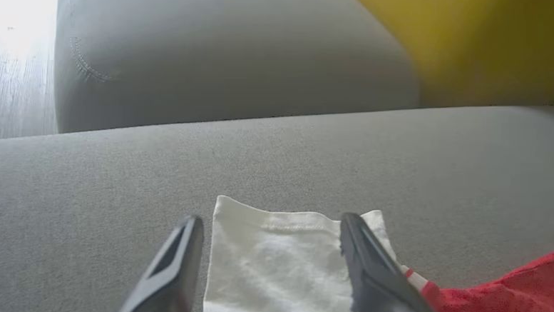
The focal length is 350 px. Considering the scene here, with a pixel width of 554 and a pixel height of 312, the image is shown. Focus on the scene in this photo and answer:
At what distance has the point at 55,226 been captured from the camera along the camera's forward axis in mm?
209

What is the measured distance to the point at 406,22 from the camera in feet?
2.260

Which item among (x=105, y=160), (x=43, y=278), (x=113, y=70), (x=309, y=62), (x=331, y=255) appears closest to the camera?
(x=43, y=278)

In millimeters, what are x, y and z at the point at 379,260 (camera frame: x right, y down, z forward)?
(25, 26, 84)

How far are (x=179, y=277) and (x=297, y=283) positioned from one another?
143 millimetres

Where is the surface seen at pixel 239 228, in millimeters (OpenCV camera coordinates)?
(-25, 48, 230)

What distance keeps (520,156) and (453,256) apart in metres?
0.183

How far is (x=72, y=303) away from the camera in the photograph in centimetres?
17.8

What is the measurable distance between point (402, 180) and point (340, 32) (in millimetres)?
323

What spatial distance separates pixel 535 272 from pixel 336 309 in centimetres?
16.0

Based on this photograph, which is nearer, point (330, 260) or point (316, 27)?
point (330, 260)

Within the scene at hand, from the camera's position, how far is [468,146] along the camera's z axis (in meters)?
0.356

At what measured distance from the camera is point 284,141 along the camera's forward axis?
0.311 m

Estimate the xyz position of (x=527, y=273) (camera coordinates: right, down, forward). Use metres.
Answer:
(0.181, 0.084, 0.243)

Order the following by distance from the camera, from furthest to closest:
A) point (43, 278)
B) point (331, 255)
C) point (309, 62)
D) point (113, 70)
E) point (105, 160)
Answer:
point (309, 62)
point (113, 70)
point (105, 160)
point (331, 255)
point (43, 278)

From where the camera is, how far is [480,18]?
0.571 metres

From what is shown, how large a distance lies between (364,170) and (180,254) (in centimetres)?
23.3

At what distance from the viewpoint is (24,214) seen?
0.213 m

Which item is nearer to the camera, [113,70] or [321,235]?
[321,235]

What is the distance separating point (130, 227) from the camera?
0.218 meters

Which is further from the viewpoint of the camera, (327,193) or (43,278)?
(327,193)

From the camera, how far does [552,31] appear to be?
57.4 cm

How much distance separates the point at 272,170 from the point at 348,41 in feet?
1.127
